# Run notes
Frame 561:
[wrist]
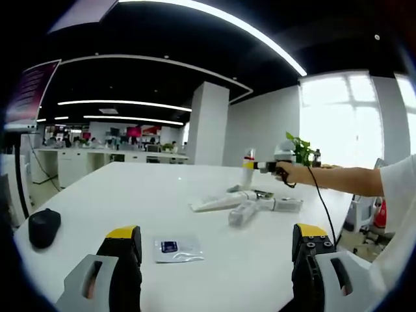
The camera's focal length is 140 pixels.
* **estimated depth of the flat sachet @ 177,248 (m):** 0.16
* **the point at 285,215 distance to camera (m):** 0.29
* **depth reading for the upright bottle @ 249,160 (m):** 0.54
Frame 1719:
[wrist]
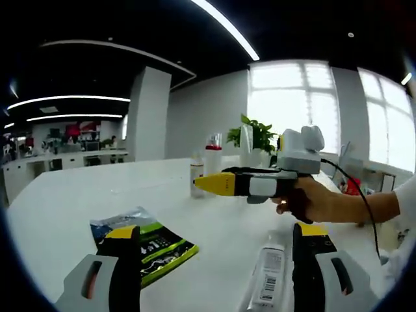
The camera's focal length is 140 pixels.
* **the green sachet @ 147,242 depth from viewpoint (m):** 0.14
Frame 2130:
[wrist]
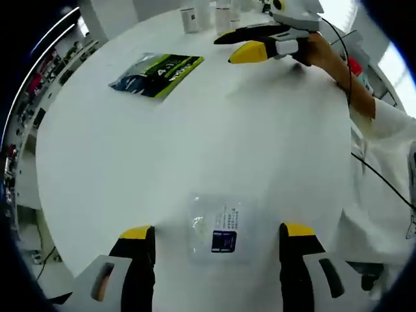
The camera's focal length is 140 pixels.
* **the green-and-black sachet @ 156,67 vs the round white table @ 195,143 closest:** round white table
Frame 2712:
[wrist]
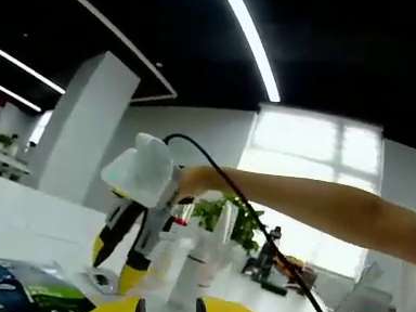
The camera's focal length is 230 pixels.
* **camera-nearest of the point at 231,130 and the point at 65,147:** point at 65,147
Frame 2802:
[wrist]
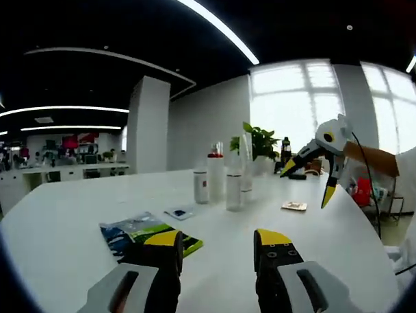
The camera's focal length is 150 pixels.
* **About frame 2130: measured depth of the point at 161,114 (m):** 0.15
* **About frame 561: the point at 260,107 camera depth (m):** 3.19
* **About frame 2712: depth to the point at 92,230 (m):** 0.56
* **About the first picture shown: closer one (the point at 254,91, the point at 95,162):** point at 95,162
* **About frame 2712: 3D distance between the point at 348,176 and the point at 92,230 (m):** 2.46
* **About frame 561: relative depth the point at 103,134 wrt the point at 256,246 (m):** 3.97
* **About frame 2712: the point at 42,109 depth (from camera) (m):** 4.23
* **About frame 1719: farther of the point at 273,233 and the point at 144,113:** point at 144,113
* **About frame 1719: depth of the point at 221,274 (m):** 0.11
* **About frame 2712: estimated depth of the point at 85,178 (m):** 2.50
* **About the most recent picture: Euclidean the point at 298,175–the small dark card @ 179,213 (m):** 0.67
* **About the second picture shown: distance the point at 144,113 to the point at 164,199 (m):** 2.53
